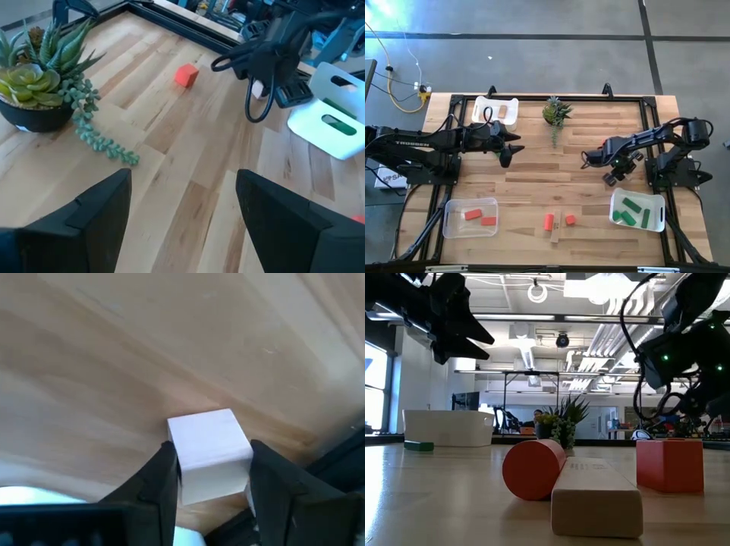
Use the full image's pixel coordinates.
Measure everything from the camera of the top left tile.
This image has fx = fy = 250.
A straight line from the point at (307, 117) to the potted plant at (35, 80) would be 44 centimetres long.
Looking at the point at (337, 40) and the potted plant at (35, 80), what sits nearer the lens is the potted plant at (35, 80).
The range from the camera to the point at (186, 173) is 34 centimetres.
Looking through the camera, the point at (253, 178) is about 10 centimetres away.
